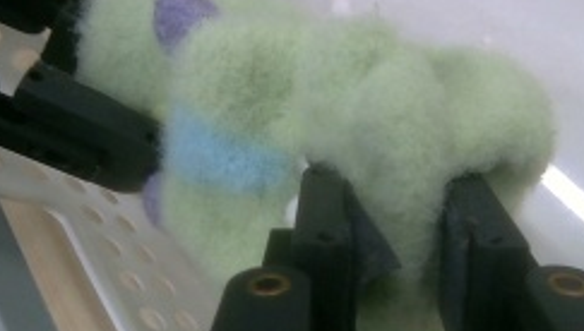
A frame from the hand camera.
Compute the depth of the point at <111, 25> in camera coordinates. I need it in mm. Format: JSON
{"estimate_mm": 115}
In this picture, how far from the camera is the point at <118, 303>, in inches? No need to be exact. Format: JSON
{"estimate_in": 6}
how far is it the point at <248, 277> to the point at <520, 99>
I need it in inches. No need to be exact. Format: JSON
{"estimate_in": 2}
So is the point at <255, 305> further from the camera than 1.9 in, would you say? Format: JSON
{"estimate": true}
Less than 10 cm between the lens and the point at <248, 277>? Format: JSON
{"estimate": true}
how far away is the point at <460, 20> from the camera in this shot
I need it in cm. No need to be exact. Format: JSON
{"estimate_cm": 18}
